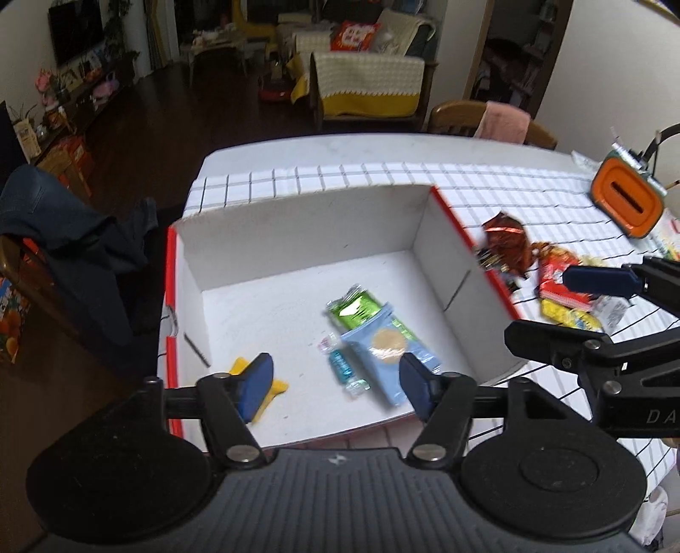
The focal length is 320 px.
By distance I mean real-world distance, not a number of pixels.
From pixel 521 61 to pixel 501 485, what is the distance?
3.715 metres

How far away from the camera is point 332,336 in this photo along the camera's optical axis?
330 mm

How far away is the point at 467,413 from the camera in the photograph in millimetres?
75

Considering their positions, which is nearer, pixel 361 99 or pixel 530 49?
pixel 361 99

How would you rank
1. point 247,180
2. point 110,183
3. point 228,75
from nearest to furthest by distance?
point 247,180 < point 110,183 < point 228,75

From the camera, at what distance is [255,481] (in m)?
0.051

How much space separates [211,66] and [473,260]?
3826mm

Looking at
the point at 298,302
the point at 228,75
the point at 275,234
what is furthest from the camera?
the point at 228,75

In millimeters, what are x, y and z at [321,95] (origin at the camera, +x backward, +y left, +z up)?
(-1713, 94, 1158)

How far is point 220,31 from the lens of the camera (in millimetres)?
2419

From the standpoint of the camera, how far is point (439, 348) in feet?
1.078

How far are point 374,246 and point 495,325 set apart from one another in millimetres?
176

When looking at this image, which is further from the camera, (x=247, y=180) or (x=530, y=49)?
(x=530, y=49)

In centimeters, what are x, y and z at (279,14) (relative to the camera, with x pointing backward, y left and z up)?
(-312.7, 77.4, 366.7)

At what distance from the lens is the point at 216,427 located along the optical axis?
0.069 m

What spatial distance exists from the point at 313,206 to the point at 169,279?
0.155 metres

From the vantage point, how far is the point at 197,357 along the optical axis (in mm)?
268

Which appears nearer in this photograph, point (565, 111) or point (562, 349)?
point (562, 349)

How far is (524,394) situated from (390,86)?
2.074 m

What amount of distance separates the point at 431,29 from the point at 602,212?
5.768ft

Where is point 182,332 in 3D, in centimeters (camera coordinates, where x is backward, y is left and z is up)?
(-23.3, 12.3, -3.8)

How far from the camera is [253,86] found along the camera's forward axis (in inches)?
97.36

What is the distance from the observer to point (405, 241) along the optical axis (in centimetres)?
39.1
